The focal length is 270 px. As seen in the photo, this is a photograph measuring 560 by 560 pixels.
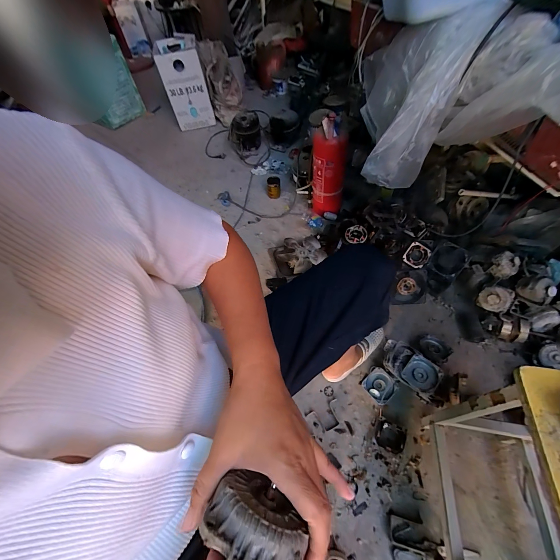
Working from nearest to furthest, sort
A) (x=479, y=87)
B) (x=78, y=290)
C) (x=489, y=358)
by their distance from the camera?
1. (x=78, y=290)
2. (x=479, y=87)
3. (x=489, y=358)

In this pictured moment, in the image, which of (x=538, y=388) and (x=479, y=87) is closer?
(x=538, y=388)

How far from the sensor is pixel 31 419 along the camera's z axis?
15.1 cm

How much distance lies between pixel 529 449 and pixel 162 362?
0.821 m

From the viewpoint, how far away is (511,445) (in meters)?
0.697

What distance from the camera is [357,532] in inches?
24.66

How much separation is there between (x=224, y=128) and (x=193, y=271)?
1707mm

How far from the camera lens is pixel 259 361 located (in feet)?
0.872

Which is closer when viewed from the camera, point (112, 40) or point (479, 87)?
point (479, 87)

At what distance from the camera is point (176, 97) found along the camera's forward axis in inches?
61.84

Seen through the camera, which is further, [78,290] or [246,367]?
[246,367]

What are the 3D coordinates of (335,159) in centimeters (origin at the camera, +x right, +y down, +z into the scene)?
(19.6, -43.1, 95.3)

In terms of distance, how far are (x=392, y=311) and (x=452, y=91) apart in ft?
2.065

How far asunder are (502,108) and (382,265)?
350 mm

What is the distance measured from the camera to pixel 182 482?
250 mm

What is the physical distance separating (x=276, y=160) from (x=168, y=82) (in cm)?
75.7

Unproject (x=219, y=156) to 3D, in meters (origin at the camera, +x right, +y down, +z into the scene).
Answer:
(-0.349, -0.715, 1.547)

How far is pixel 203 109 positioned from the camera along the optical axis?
1622 millimetres

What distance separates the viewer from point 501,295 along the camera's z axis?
809 mm

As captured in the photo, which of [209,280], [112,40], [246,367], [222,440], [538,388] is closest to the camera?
[222,440]

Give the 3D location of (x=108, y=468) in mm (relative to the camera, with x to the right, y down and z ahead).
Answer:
(-121, 132, 188)

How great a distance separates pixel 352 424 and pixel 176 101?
189.4 cm

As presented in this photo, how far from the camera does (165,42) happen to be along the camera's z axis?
148.2 cm
